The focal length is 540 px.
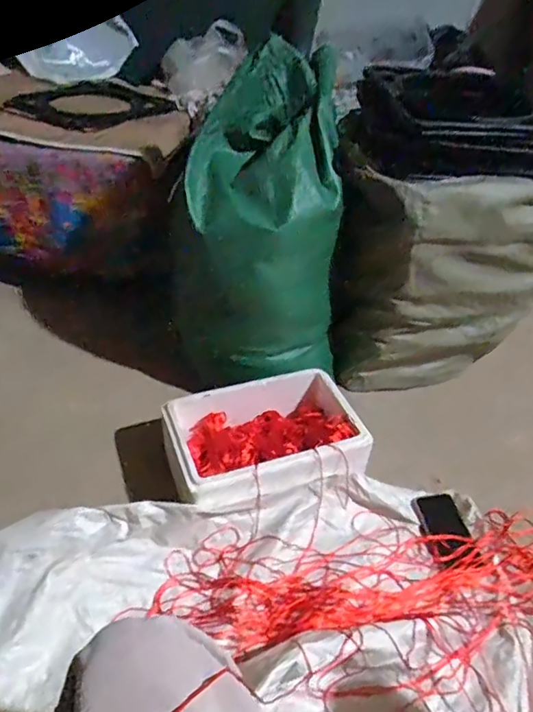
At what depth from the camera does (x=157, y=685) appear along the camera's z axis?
1.233ft

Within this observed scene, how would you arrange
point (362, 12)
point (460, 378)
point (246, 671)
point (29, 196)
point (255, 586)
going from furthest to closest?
point (362, 12) > point (29, 196) > point (460, 378) > point (255, 586) > point (246, 671)

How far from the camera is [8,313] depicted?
4.744 feet

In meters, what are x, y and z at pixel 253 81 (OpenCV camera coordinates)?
(-0.023, -0.475, 0.931)

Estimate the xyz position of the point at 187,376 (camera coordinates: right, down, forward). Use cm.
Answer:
(-20.1, 5.1, 136.6)

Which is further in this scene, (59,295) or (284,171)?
(59,295)

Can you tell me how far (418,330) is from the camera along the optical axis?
114.2 cm

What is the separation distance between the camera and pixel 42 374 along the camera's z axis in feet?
4.66

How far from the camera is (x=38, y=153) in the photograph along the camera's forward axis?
1265 mm

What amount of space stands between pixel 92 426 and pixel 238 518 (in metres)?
0.65

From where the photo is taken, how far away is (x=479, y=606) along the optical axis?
2.820 ft

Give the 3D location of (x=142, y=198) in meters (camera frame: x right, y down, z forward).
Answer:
(-0.287, -0.365, 1.249)

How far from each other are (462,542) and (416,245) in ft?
1.76

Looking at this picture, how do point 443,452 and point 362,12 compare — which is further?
point 362,12

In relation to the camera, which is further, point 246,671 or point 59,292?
point 59,292

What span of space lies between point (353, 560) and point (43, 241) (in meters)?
1.06

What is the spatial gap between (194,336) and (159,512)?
54.4cm

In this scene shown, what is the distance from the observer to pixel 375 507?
39.10 inches

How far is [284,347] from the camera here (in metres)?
1.21

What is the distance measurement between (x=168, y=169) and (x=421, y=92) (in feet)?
1.94

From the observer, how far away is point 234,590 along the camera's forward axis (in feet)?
2.80

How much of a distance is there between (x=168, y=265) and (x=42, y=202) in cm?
34.9

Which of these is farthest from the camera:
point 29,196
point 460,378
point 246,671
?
point 29,196
